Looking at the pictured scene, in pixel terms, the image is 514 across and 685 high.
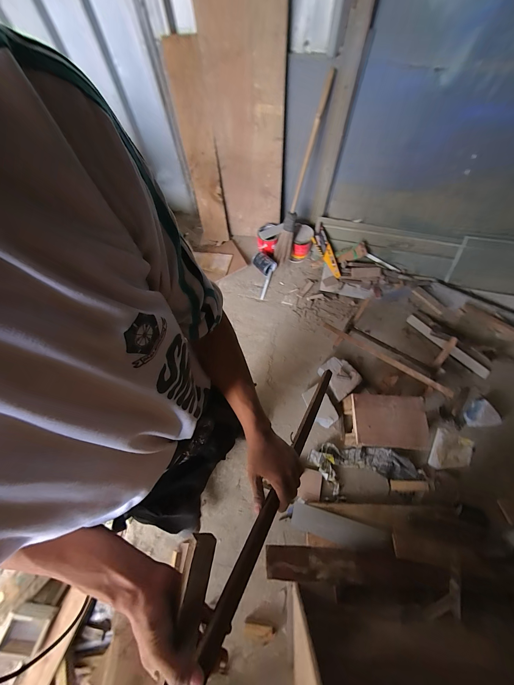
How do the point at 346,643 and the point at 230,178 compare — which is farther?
the point at 230,178

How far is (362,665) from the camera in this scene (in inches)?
39.45

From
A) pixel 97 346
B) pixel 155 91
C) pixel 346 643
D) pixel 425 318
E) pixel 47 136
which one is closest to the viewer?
pixel 47 136

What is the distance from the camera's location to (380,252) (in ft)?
5.546

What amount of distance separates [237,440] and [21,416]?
1.266m

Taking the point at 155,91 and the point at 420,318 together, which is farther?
the point at 420,318

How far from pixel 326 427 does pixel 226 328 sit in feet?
3.656

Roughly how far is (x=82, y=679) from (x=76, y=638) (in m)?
0.125

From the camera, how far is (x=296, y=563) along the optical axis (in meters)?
1.007

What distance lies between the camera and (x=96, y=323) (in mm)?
175

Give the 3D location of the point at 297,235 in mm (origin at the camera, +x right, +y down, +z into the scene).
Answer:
(263, -692, 1652)

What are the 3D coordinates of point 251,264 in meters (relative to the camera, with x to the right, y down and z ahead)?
(-0.038, -0.538, 1.766)

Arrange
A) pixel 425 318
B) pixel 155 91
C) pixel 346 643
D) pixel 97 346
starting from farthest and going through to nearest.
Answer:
pixel 425 318 > pixel 155 91 > pixel 346 643 > pixel 97 346

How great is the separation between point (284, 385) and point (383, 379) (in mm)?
582

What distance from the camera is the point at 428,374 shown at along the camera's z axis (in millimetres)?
1310

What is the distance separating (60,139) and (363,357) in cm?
155.7

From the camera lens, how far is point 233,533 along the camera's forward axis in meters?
1.184

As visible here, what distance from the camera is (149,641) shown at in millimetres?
290

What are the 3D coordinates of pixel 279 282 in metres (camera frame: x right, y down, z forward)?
(0.151, -0.409, 1.741)

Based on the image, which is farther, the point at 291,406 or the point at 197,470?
the point at 291,406

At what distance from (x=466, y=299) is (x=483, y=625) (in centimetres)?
154.4

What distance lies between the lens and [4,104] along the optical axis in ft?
0.411

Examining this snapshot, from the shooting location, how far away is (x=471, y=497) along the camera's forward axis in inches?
46.38
